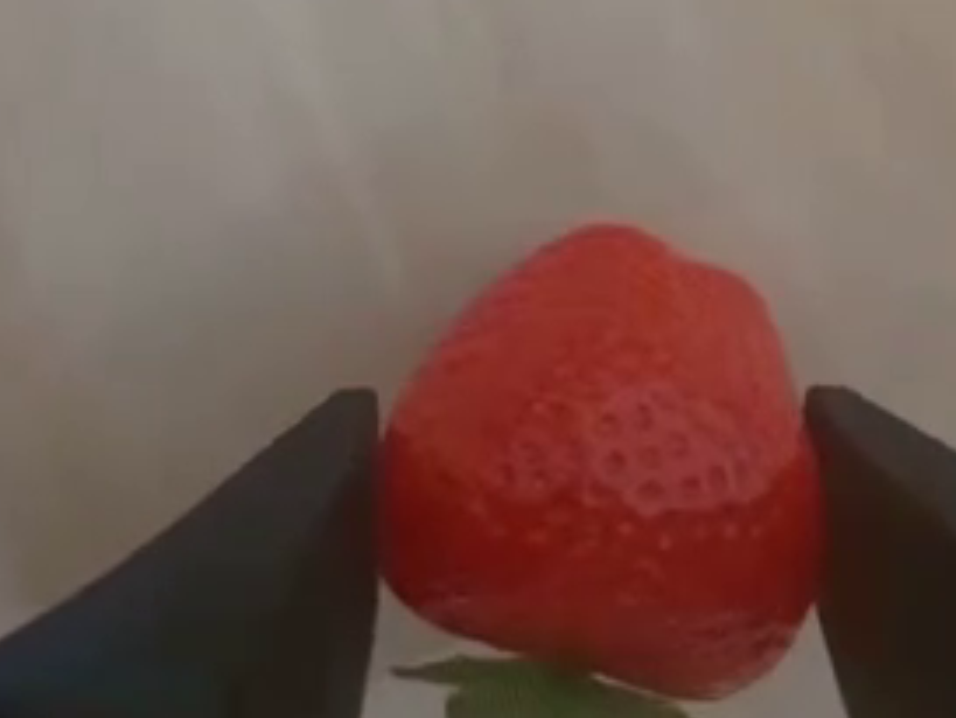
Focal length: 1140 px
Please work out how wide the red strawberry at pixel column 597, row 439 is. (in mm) roughly 36 millimeters
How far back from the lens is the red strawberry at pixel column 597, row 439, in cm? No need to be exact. Estimated at 9 centimeters.
